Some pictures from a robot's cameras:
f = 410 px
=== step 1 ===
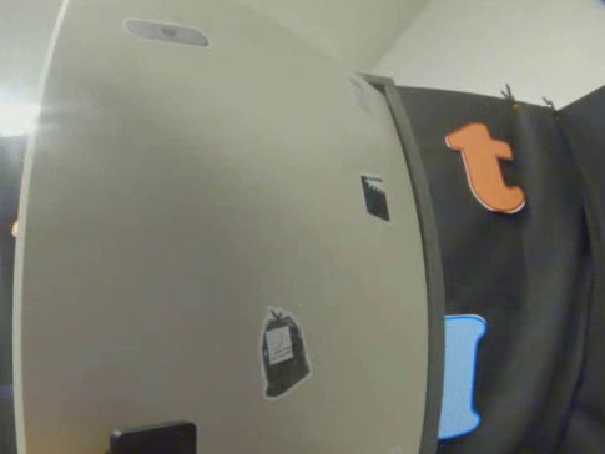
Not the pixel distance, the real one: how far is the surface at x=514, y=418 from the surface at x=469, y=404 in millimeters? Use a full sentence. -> distance from the surface at x=514, y=418 to the surface at x=469, y=404 is roughly 136mm
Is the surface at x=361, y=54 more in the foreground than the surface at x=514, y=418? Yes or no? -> no
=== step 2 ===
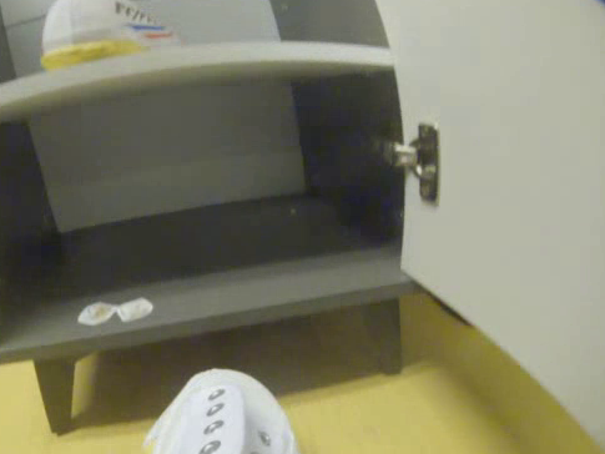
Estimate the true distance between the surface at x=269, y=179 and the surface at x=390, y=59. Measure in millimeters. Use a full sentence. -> The straight-line distance between the surface at x=269, y=179 and the surface at x=390, y=59 is 328mm.
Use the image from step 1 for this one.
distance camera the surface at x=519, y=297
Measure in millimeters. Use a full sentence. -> Looking through the camera, the surface at x=519, y=297 is about 840mm away.
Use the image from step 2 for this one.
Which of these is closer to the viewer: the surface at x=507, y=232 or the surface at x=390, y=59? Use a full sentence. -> Out of the surface at x=507, y=232 and the surface at x=390, y=59, closest to the camera is the surface at x=507, y=232.
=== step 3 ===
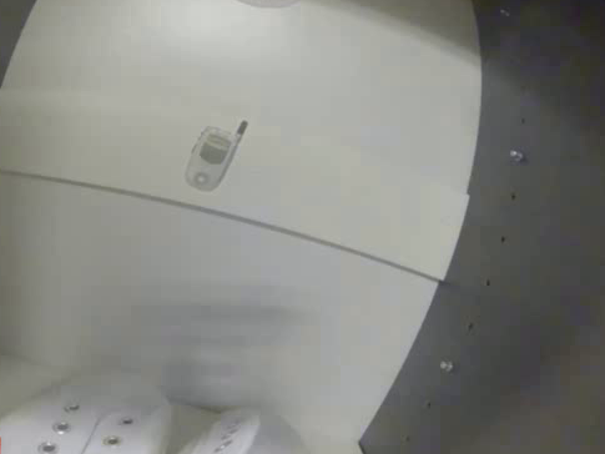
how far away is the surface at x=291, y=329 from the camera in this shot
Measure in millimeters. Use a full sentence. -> The surface at x=291, y=329 appears at a camera distance of 258mm.
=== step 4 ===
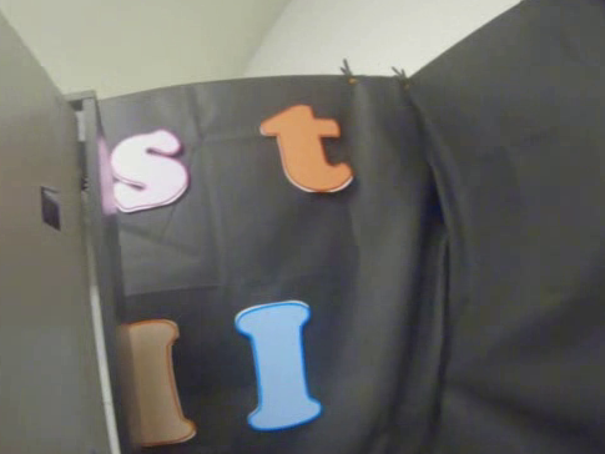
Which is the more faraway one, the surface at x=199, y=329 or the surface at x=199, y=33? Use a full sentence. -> Of the pair the surface at x=199, y=329 and the surface at x=199, y=33, the one farther out is the surface at x=199, y=33.
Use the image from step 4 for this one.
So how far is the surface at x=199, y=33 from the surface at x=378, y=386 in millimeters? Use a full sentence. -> Between the surface at x=199, y=33 and the surface at x=378, y=386, the distance is 2290mm.
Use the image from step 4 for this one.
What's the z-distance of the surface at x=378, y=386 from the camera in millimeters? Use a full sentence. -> The distance between the lens and the surface at x=378, y=386 is 798mm.
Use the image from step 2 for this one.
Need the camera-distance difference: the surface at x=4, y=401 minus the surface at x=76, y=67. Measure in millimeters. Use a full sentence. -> The distance from the camera to the surface at x=4, y=401 exceeds that to the surface at x=76, y=67 by 90mm.
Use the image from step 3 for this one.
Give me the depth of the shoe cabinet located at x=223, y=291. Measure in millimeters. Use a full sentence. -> The shoe cabinet located at x=223, y=291 is at a depth of 251mm.
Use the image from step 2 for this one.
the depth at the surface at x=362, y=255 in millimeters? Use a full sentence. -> Along the camera's viewing axis, the surface at x=362, y=255 is 363mm out.
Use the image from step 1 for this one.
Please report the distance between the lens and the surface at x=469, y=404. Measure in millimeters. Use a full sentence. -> Seen from the camera, the surface at x=469, y=404 lies at a depth of 772mm.
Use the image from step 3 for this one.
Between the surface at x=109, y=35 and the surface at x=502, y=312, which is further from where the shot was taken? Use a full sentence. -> When the surface at x=502, y=312 and the surface at x=109, y=35 are compared by camera distance, the farther is the surface at x=109, y=35.
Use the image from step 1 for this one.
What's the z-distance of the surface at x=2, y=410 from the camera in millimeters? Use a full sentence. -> From the lens, the surface at x=2, y=410 is about 648mm away.
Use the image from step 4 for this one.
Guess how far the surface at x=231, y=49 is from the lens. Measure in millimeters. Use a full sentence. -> The surface at x=231, y=49 appears at a camera distance of 2383mm.
